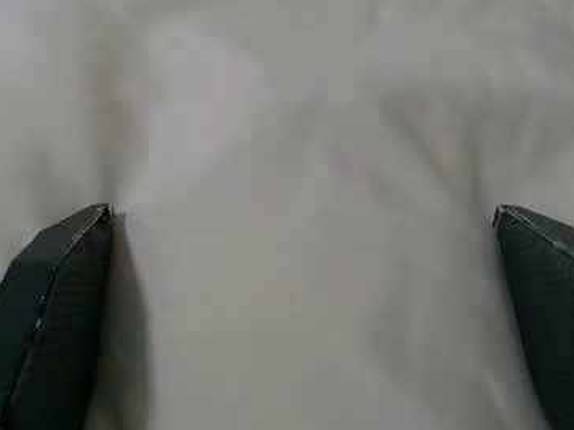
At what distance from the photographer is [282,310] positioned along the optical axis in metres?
0.091

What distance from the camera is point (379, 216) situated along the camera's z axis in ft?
0.331

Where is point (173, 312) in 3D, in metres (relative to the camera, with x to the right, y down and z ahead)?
(-0.016, 0.014, 0.093)

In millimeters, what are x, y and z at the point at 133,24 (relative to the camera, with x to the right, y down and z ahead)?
(-31, -38, 125)

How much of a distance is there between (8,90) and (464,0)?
10.0 cm

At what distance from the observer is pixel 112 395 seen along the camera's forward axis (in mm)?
92

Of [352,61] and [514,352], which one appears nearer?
[514,352]

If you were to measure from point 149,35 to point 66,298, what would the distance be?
0.060 meters

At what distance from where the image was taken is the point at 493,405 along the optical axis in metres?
0.091

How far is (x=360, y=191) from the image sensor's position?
0.103 metres

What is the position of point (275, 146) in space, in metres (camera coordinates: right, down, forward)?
(-0.002, -0.012, 0.108)

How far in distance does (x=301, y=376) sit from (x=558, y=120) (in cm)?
7.7

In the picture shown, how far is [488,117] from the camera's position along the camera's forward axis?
0.399 feet

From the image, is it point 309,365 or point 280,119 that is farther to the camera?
point 280,119

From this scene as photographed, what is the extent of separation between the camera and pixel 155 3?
12.8cm

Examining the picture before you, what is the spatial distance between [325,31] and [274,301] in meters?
0.060

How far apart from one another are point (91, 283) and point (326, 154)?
0.042 meters

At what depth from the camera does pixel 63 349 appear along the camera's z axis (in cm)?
8.1

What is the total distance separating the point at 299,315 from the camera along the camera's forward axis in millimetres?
91

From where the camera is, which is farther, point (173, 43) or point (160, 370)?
point (173, 43)

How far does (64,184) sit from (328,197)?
46 mm
